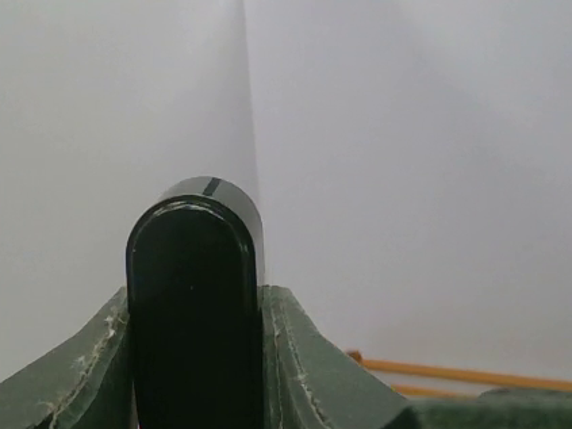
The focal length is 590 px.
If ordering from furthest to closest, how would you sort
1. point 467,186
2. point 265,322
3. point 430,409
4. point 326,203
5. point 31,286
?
point 326,203 > point 467,186 > point 31,286 > point 265,322 > point 430,409

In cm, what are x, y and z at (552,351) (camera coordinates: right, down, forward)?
(32.4, 16.8, 74.2)

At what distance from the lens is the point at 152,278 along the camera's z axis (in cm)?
11.6

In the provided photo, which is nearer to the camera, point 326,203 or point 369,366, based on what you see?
point 369,366

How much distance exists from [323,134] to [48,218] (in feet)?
1.45

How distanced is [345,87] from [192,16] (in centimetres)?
25.0

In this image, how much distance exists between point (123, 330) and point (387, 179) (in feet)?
2.53

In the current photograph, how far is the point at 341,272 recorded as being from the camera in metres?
0.91

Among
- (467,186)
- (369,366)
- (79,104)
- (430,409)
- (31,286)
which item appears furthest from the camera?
(369,366)

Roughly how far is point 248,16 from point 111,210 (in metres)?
0.44

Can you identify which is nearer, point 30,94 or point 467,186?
point 30,94

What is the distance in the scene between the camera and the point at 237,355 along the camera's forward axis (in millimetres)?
118

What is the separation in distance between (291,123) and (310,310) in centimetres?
30.2

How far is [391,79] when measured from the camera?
2.767 feet

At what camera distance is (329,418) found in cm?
6.8

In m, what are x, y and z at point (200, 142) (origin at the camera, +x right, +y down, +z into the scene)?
(-0.129, -0.106, 0.866)

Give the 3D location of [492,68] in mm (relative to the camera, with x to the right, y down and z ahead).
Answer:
(257, -183, 762)

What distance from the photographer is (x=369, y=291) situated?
888 mm

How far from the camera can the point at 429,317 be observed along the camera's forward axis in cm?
83.4

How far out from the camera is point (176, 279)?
11.6cm

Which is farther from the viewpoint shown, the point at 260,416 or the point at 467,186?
the point at 467,186

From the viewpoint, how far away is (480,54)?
769 mm

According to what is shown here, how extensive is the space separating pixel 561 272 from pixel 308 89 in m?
0.44
